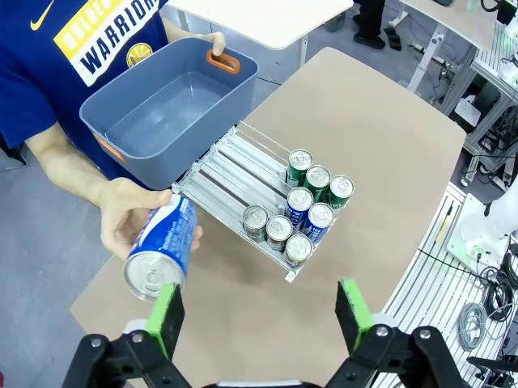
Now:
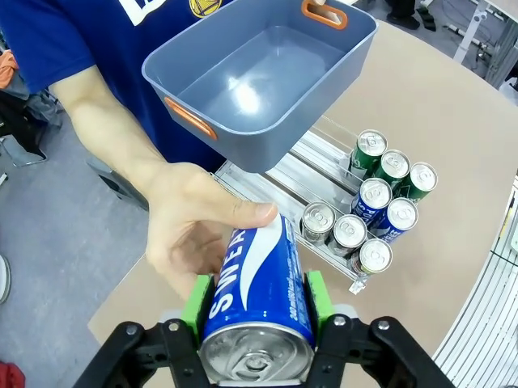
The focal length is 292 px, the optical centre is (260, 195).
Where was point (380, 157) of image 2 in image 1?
[305, 171]
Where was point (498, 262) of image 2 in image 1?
[433, 263]
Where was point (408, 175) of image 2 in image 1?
[328, 184]
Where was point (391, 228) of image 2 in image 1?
[312, 226]
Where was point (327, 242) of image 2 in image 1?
[266, 239]
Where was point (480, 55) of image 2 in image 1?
[443, 73]
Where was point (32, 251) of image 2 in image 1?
[11, 253]
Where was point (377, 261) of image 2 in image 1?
[300, 251]
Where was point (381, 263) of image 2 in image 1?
[303, 253]
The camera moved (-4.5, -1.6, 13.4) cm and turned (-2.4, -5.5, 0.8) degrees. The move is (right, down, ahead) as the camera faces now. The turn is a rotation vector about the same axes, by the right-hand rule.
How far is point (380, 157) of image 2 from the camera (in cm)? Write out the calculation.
In image 1: (305, 171)
Lens distortion: too large to triangulate
Depth by eye: about 45.5 cm
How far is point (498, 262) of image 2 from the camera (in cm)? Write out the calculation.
In image 1: (433, 263)
Lens distortion: too large to triangulate
Depth by eye: about 59.9 cm
